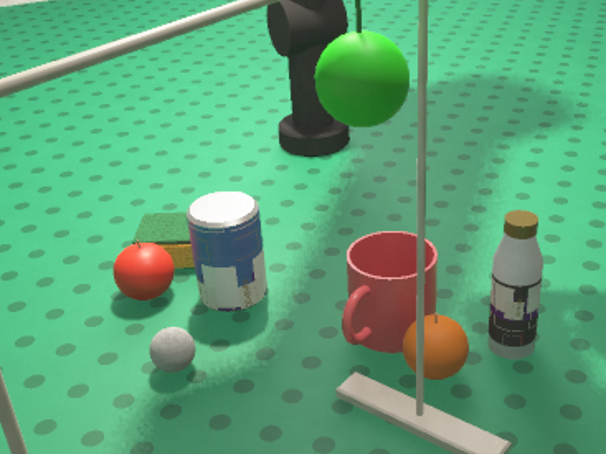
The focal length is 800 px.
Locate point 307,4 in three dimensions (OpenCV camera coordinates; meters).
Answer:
(0.007, -0.300, 1.082)

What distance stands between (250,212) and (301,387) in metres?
0.18

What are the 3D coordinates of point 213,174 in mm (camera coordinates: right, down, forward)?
(-126, -75, 1146)

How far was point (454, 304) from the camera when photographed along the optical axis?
0.84 m

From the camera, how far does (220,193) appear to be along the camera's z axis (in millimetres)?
852

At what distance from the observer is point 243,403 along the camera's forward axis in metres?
0.73

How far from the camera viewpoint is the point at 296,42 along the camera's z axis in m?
1.09

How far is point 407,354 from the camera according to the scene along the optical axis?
0.72m

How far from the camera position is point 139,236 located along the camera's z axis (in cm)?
92.8

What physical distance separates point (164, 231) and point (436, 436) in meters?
0.42

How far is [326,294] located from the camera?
0.87 meters

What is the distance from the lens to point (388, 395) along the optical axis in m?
0.71
